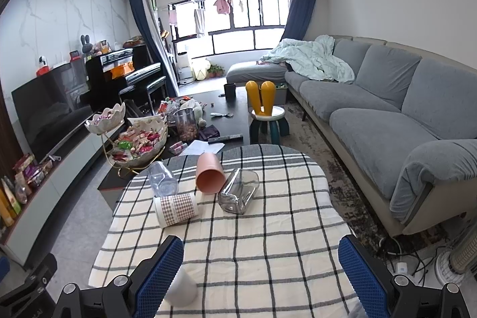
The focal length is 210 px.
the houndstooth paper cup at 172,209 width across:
6 cm
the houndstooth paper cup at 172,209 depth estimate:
40 cm
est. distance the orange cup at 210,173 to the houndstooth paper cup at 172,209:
14 cm
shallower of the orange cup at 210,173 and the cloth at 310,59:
the orange cup
